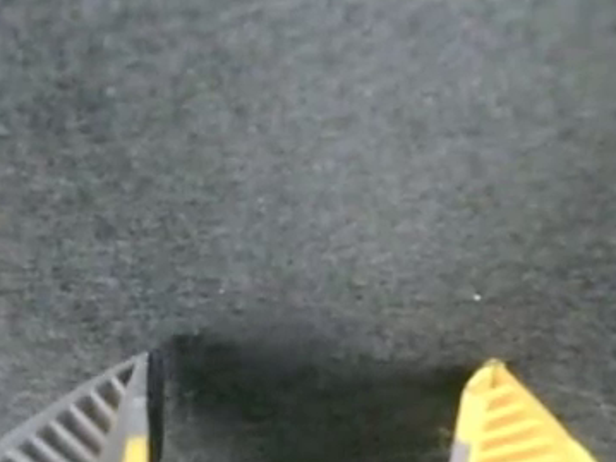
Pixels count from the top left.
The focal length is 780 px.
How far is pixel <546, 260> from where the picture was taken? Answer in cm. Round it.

11cm

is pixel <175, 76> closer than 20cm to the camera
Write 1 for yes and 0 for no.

1

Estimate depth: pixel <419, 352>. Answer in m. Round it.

0.12m

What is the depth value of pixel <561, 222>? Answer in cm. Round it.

10cm

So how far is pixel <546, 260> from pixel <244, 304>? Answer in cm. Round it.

4cm

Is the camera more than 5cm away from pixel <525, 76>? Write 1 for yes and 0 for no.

1

